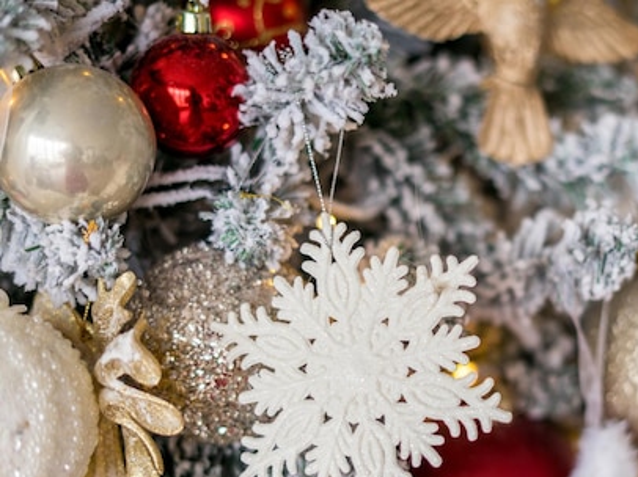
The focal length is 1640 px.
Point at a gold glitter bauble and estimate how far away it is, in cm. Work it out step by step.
Position in the image: (195, 341)
Opposite edges: (192, 245), (211, 441)
Size in the image = sqrt((211 - 192)**2 + (441 - 245)**2) = 197 px
Actual size ~ 7.7 cm
Distance from the camera = focal length * actual size / size in the image = 1640 * 7.7 / 197 = 64.1 cm
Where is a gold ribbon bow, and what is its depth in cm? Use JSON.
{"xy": [126, 415], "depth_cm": 62.9}
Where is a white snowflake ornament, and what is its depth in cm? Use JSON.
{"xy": [359, 371], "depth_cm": 63.8}
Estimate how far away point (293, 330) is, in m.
0.633
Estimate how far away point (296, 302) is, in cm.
63.1
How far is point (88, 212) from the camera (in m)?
0.619
